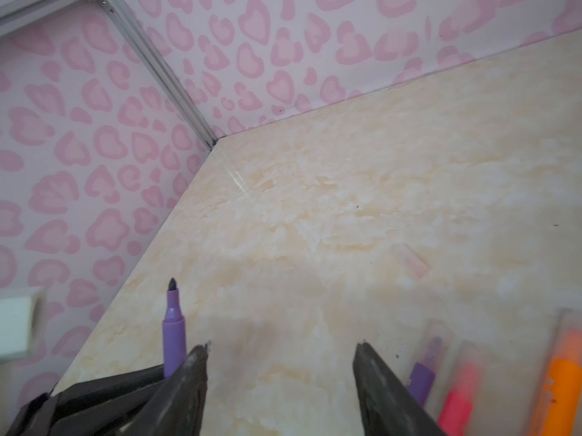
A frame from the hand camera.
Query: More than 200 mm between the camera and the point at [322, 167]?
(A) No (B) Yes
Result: B
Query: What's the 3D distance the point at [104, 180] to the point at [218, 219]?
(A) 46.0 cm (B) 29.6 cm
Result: B
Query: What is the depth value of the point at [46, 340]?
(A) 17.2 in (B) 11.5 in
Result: A
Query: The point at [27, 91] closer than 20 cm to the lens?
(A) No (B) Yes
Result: A
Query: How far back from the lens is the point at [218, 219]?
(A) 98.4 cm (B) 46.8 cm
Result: B
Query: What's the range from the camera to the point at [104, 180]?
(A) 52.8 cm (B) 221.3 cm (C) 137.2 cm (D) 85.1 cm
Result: A
